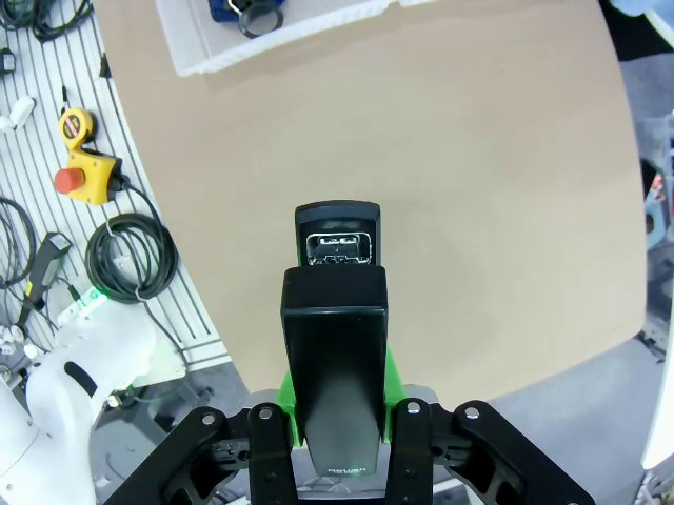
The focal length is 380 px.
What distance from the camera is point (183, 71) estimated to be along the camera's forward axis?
0.969 ft

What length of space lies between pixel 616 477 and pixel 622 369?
3.794 feet

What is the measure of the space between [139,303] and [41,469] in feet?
1.07

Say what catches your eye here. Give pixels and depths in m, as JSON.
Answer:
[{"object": "black stapler", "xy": [335, 347], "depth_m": 0.097}]

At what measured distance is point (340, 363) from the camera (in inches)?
3.91

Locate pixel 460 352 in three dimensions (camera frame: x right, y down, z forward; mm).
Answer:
(159, 121, 467)

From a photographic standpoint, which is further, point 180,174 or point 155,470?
point 180,174

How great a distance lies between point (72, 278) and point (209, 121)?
44.0 centimetres

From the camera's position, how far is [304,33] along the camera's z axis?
32.6 cm

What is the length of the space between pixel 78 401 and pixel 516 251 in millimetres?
582

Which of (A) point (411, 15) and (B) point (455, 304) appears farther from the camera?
(B) point (455, 304)

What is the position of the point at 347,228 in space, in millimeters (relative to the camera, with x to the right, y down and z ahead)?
(3, -11, 131)

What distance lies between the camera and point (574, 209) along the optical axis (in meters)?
0.40

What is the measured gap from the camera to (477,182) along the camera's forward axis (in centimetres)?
39.7

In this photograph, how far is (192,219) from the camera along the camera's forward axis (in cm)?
41.9

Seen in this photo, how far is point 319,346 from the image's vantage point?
0.10 meters

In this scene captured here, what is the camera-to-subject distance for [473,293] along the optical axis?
440 millimetres
